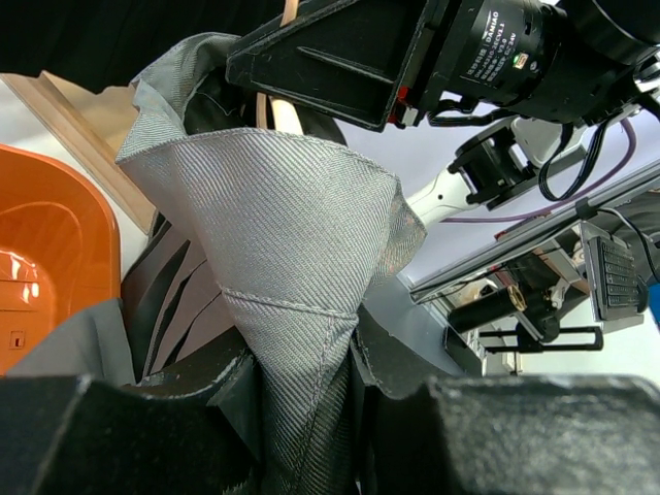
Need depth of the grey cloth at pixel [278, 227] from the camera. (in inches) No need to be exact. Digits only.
4
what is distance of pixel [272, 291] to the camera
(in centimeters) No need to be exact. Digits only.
10
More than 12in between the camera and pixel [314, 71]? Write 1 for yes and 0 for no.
0
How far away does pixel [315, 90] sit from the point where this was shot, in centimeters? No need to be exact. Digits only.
20
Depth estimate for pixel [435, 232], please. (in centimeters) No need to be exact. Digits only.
91
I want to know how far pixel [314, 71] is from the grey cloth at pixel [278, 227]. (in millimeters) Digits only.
131
